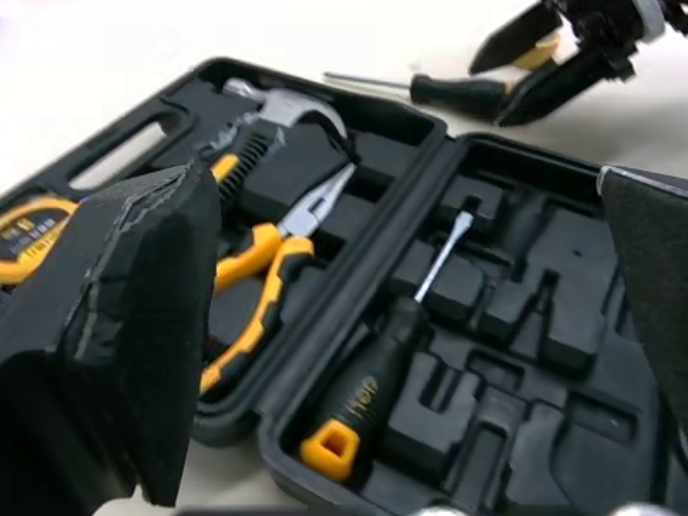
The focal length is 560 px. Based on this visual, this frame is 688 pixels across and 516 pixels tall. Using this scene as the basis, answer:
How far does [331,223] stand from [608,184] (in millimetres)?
201

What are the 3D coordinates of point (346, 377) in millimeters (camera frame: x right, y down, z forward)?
(1, 48, 230)

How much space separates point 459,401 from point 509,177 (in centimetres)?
14.9

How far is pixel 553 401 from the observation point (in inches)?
9.38

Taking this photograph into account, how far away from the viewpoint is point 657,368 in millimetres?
80

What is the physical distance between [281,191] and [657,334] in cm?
24.1

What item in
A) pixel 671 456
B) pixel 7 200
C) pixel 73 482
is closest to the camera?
pixel 73 482

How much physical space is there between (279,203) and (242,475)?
0.439 ft

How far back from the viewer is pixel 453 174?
309mm

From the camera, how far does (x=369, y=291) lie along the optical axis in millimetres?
256

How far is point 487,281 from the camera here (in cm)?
27.0

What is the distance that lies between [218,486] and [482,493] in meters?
0.103

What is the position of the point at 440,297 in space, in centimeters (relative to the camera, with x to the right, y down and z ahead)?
(4.5, 1.8, 26.0)

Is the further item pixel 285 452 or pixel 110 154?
pixel 110 154

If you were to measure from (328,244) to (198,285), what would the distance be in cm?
20.3

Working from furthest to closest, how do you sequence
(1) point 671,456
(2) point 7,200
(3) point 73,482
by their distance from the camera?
(2) point 7,200 > (1) point 671,456 > (3) point 73,482

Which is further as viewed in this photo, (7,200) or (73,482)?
(7,200)

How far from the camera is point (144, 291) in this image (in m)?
0.066

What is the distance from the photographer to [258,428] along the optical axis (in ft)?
0.701

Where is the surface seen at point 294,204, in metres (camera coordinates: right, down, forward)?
(-0.026, -0.029, 0.298)

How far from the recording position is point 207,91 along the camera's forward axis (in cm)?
36.8

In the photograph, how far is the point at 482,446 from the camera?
8.89 inches

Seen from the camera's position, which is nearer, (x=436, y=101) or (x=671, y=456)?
(x=671, y=456)
